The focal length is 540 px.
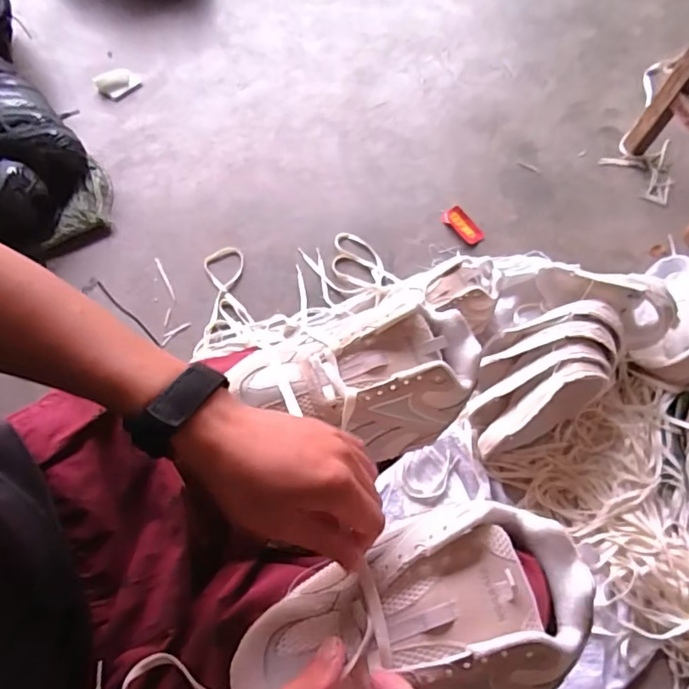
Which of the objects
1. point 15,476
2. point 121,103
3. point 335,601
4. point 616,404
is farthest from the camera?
point 121,103

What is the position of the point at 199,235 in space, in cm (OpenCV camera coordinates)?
(-28.2, -21.1, 104.4)

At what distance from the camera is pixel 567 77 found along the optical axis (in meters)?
1.288

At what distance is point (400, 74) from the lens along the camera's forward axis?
1.255m

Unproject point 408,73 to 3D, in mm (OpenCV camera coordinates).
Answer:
(150, -635, 1259)

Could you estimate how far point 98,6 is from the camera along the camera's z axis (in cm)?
123.3

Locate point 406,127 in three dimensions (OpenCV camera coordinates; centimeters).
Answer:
(13.6, -47.7, 117.7)

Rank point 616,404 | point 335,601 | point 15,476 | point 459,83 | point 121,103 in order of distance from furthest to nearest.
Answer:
point 459,83
point 121,103
point 616,404
point 15,476
point 335,601

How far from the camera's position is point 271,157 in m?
1.143

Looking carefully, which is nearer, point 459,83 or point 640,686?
point 640,686

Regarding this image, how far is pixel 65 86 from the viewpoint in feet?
3.718

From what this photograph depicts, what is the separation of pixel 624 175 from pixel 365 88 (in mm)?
614

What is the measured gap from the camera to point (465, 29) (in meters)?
1.291

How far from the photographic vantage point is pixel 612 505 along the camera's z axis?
2.830ft

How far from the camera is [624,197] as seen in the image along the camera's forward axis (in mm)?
1154

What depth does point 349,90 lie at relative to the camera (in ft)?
4.090

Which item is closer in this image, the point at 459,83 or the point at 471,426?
the point at 471,426

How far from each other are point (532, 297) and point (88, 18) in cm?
114.8

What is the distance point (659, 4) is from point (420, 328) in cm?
143.2

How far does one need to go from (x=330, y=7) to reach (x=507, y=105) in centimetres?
48.6

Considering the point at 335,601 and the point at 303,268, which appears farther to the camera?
the point at 303,268

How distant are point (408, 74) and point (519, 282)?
0.596m

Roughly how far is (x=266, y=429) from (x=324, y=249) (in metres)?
0.753
